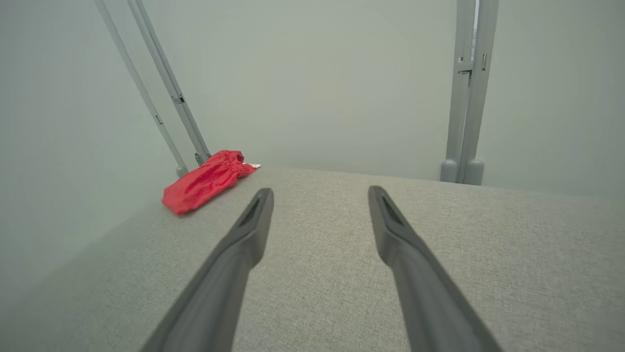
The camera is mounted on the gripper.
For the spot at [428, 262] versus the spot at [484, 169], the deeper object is the spot at [484, 169].
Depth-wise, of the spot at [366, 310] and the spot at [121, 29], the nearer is the spot at [366, 310].
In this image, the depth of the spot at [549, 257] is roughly 22.6 cm.
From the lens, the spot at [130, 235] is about 41.7 cm away.
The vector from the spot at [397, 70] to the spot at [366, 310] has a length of 55.1 cm.
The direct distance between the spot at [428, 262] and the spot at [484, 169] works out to 68.3 cm.
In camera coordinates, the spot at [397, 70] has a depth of 58.3 cm.
